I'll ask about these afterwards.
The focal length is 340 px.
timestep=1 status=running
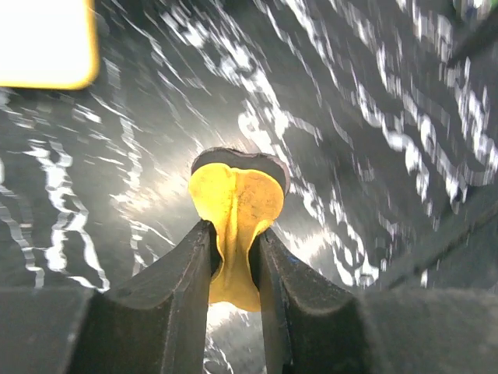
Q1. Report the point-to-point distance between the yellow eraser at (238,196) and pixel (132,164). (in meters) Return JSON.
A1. {"estimate_m": 0.221}

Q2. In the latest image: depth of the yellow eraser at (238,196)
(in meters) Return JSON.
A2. {"estimate_m": 0.119}

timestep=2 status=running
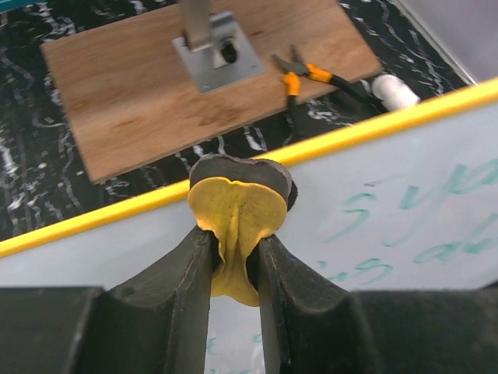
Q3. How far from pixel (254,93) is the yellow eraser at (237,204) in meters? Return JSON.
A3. {"estimate_m": 0.370}

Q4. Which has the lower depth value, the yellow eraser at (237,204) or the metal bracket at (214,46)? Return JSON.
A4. {"estimate": "yellow eraser"}

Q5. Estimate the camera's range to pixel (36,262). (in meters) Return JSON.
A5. {"estimate_m": 0.158}

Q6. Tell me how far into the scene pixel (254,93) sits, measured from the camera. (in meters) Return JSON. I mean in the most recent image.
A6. {"estimate_m": 0.467}

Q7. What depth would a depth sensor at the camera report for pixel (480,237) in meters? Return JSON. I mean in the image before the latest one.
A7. {"estimate_m": 0.404}

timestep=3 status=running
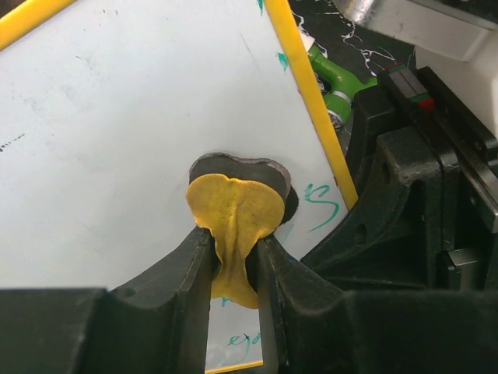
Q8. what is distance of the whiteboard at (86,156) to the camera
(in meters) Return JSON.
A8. {"estimate_m": 0.121}

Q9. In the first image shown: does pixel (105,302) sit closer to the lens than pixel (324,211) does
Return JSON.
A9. {"estimate": true}

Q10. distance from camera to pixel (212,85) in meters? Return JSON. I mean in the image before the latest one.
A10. {"estimate_m": 0.462}

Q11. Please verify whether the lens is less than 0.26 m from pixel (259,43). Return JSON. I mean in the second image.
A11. {"estimate": false}

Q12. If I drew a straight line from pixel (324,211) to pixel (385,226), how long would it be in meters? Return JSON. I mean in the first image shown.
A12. {"estimate_m": 0.075}

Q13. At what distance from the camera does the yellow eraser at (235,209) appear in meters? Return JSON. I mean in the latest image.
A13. {"estimate_m": 0.116}

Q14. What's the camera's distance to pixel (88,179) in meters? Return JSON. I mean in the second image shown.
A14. {"estimate_m": 0.414}

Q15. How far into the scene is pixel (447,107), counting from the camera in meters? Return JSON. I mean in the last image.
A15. {"estimate_m": 0.115}

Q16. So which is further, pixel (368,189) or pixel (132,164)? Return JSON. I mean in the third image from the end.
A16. {"estimate": "pixel (368,189)"}

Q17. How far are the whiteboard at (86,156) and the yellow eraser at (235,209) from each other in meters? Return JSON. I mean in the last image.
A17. {"estimate_m": 0.059}

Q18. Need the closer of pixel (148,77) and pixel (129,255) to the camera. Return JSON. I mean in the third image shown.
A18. {"estimate": "pixel (148,77)"}

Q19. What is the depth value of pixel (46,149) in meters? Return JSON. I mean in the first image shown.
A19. {"estimate_m": 0.294}

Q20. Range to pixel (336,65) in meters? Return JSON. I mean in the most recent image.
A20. {"estimate_m": 0.381}

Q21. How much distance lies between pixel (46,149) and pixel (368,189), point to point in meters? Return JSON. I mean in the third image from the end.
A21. {"estimate_m": 0.325}

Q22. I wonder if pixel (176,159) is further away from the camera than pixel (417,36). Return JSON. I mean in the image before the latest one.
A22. {"estimate": false}

